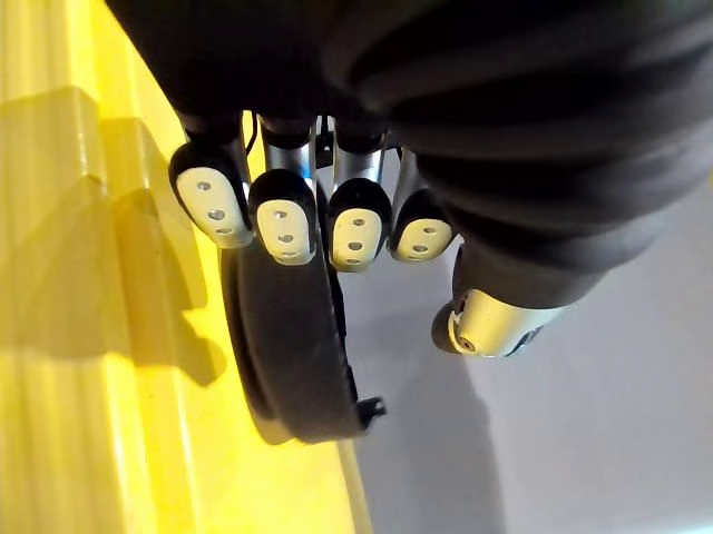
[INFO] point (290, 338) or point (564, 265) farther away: point (290, 338)
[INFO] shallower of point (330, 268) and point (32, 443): point (32, 443)
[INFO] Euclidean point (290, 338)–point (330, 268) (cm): 4.2
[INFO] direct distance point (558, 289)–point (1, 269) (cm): 12.4
